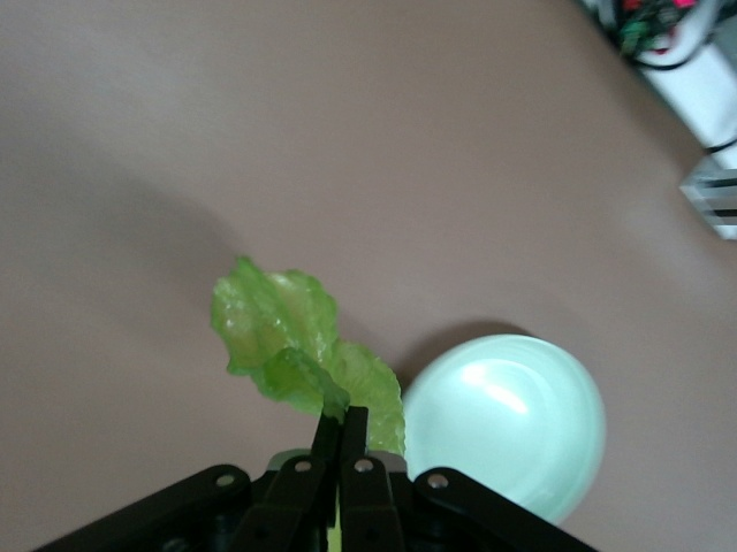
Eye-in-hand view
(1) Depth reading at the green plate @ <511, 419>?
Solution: Roughly 41.0 cm from the viewpoint.
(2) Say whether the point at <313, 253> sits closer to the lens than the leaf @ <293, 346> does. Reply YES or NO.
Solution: NO
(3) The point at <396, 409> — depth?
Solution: Approximately 15.9 cm.
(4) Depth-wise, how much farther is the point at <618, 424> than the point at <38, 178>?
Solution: Close to 12.9 cm.
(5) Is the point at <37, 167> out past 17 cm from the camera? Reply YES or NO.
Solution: YES
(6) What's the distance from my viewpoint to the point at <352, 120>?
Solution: About 35.6 cm.
